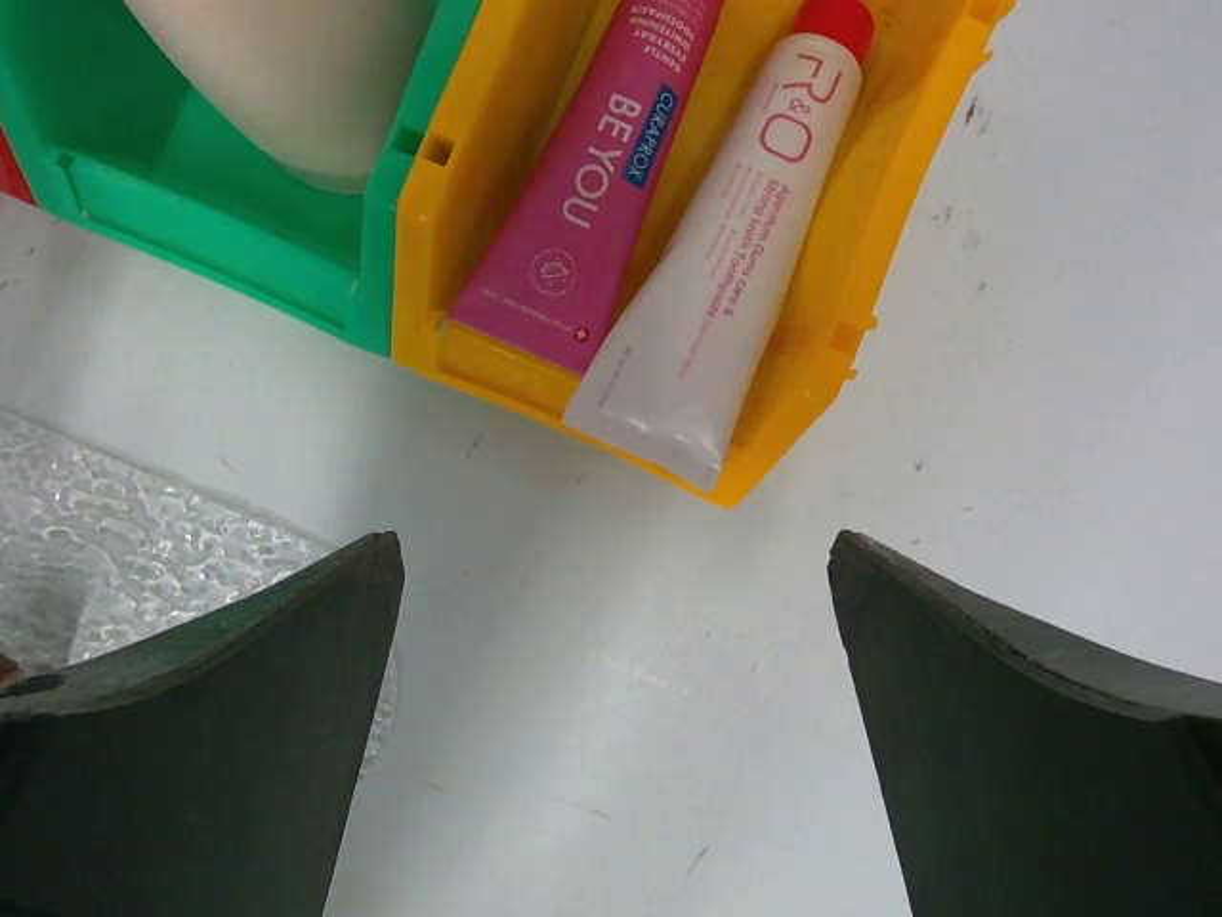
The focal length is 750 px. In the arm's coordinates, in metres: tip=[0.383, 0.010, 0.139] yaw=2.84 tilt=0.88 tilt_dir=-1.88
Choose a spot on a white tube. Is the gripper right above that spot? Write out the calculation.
White tube: pixel (659, 396)
Going straight down, the gripper lands at: (613, 507)
Offset right in the picture ≈ 0.013 m
Offset up in the picture ≈ 0.035 m
Picture right, in the arm's axes = (cos(yaw), sin(yaw)) = (cos(2.84), sin(2.84)) = (-0.955, 0.297)
Picture up, in the arm's axes = (-sin(yaw), cos(yaw)) = (-0.297, -0.955)
Move = offset right × picture right + offset up × picture up = 0.013 × (-0.955, 0.297) + 0.035 × (-0.297, -0.955) = (-0.023, -0.030) m
Target = tip + move = (0.383, 0.010) + (-0.023, -0.030) = (0.360, -0.020) m
Length of the move = √((-0.023)² + (-0.030)²) = 0.038 m
Lined up (within 0.02 m)? 0.038 ≥ 0.02, so no
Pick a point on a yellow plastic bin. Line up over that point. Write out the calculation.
Yellow plastic bin: pixel (527, 52)
Going straight down, the gripper lands at: (613, 507)
Offset right in the picture ≈ -0.022 m
Offset up in the picture ≈ 0.126 m
Picture right, in the arm's axes = (cos(yaw), sin(yaw)) = (cos(2.84), sin(2.84)) = (-0.955, 0.297)
Picture up, in the arm's axes = (-sin(yaw), cos(yaw)) = (-0.297, -0.955)
Move = offset right × picture right + offset up × picture up = -0.022 × (-0.955, 0.297) + 0.126 × (-0.297, -0.955) = (-0.016, -0.127) m
Target = tip + move = (0.383, 0.010) + (-0.016, -0.127) = (0.367, -0.117) m
Length of the move = √((-0.016)² + (-0.127)²) = 0.128 m
Lined up to begin with (within 0.02 m)? 0.128 ≥ 0.02, so no
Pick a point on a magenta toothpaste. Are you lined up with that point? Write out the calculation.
Magenta toothpaste: pixel (541, 295)
Going straight down, the gripper lands at: (613, 507)
Offset right in the picture ≈ -0.020 m
Offset up in the picture ≈ 0.066 m
Picture right, in the arm's axes = (cos(yaw), sin(yaw)) = (cos(2.84), sin(2.84)) = (-0.955, 0.297)
Picture up, in the arm's axes = (-sin(yaw), cos(yaw)) = (-0.297, -0.955)
Move = offset right × picture right + offset up × picture up = -0.020 × (-0.955, 0.297) + 0.066 × (-0.297, -0.955) = (-0.001, -0.069) m
Target = tip + move = (0.383, 0.010) + (-0.001, -0.069) = (0.382, -0.059) m
Length of the move = √((-0.001)² + (-0.069)²) = 0.069 m
Lined up (within 0.02 m)? 0.069 ≥ 0.02, so no
